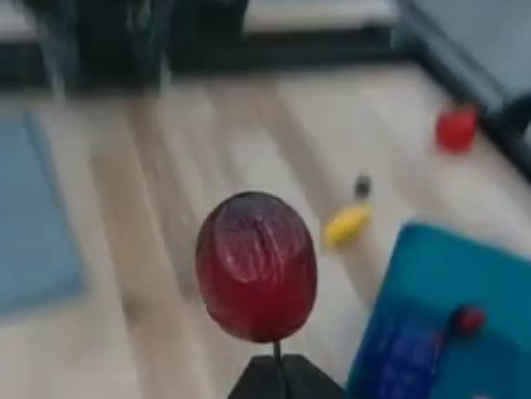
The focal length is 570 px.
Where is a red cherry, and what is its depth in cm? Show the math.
Pixel: (457, 122)
Edges: (456, 108), (456, 152)
Span in pixels = 152 - 108 = 44 px
Actual span ≈ 4.3 cm
Depth = focal length × actual span / span in pixels = 570 × 4.3 / 44 = 55.7 cm
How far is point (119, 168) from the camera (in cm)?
50.1
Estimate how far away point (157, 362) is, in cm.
37.9
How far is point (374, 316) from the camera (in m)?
0.355
